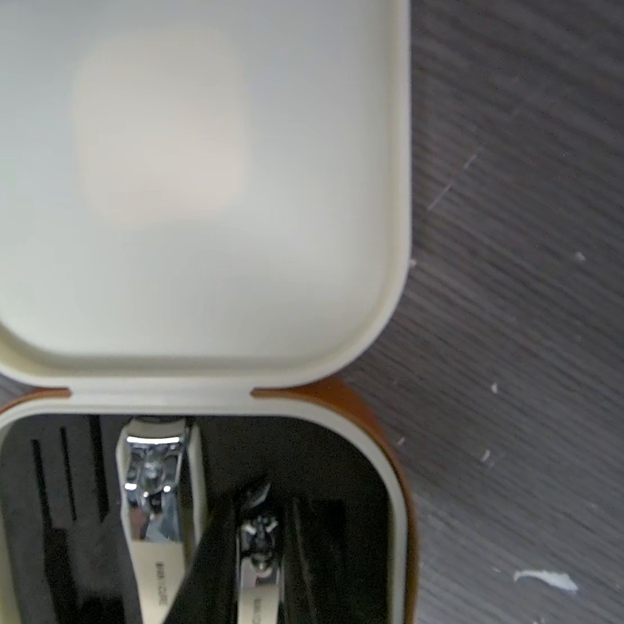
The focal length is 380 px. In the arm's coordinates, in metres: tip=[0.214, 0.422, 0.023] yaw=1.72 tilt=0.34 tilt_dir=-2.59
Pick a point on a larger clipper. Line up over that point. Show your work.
Larger clipper: at (153, 483)
Where the gripper would land: (277, 512)
Offset right in the picture ≈ -0.027 m
Offset up in the picture ≈ 0.011 m
Picture right, in the arm's axes = (cos(yaw), sin(yaw)) = (cos(1.72), sin(1.72)) = (-0.149, 0.989)
Picture up, in the arm's axes = (-sin(yaw), cos(yaw)) = (-0.989, -0.149)
Move = offset right × picture right + offset up × picture up = -0.027 × (-0.149, 0.989) + 0.011 × (-0.989, -0.149) = (-0.007, -0.028) m
New position = tip + move = (0.214, 0.422) + (-0.007, -0.028) = (0.207, 0.394) m
Distance to move = √((-0.007)² + (-0.028)²) = 0.029 m
Lined up to begin with (within 0.02 m)? 0.029 ≥ 0.02, so no
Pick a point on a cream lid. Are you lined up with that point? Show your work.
Cream lid: at (168, 162)
Where the gripper would land: (277, 512)
Offset right in the picture ≈ -0.025 m
Offset up in the picture ≈ 0.079 m
Picture right, in the arm's axes = (cos(yaw), sin(yaw)) = (cos(1.72), sin(1.72)) = (-0.149, 0.989)
Picture up, in the arm's axes = (-sin(yaw), cos(yaw)) = (-0.989, -0.149)
Move = offset right × picture right + offset up × picture up = -0.025 × (-0.149, 0.989) + 0.079 × (-0.989, -0.149) = (-0.074, -0.036) m
New position = tip + move = (0.214, 0.422) + (-0.074, -0.036) = (0.140, 0.386) m
Distance to move = √((-0.074)² + (-0.036)²) = 0.082 m
Lined up (within 0.02 m)? 0.082 ≥ 0.02, so no
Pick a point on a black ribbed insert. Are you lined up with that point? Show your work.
Black ribbed insert: at (39, 483)
Where the gripper would land: (277, 512)
Offset right in the picture ≈ -0.061 m
Offset up in the picture ≈ 0.005 m
Picture right, in the arm's axes = (cos(yaw), sin(yaw)) = (cos(1.72), sin(1.72)) = (-0.149, 0.989)
Picture up, in the arm's axes = (-sin(yaw), cos(yaw)) = (-0.989, -0.149)
Move = offset right × picture right + offset up × picture up = -0.061 × (-0.149, 0.989) + 0.005 × (-0.989, -0.149) = (0.004, -0.061) m
New position = tip + move = (0.214, 0.422) + (0.004, -0.061) = (0.218, 0.361) m
Distance to move = √(0.004² + (-0.061)²) = 0.061 m
Lined up (within 0.02 m)? 0.061 ≥ 0.02, so no
